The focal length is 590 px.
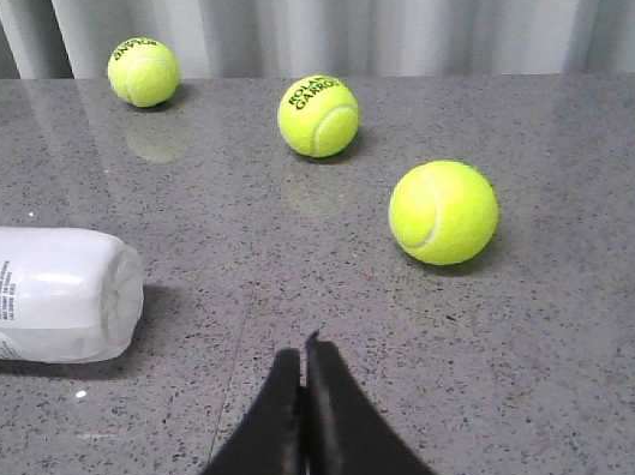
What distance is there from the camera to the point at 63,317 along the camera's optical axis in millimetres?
294

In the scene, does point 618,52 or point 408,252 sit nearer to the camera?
point 408,252

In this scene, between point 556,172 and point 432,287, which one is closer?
point 432,287

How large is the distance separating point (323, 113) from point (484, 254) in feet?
0.548

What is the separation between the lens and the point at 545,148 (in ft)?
1.659

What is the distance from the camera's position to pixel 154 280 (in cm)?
38.9

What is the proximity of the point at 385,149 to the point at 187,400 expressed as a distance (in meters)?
0.289

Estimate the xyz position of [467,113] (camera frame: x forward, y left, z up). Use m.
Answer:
(0.562, -0.141, 0.117)

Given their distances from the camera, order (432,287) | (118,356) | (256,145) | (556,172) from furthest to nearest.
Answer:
(256,145), (556,172), (432,287), (118,356)

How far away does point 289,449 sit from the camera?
0.080 meters

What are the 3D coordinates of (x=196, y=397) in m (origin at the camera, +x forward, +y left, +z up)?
(0.313, 0.064, -0.085)

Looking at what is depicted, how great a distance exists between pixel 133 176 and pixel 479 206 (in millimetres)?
289

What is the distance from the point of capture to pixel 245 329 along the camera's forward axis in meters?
0.351

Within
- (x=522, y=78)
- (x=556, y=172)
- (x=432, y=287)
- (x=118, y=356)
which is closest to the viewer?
(x=118, y=356)

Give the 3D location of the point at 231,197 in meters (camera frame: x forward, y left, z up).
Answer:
(0.464, 0.068, 0.032)

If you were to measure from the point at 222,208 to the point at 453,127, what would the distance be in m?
0.229

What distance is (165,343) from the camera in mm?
344

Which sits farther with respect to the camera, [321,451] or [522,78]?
[522,78]

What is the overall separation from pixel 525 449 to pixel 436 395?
0.047 meters

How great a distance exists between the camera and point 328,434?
8.2 cm

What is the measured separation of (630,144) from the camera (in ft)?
1.653

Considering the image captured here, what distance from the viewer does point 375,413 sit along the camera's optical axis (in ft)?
0.288

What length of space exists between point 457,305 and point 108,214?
0.269 m
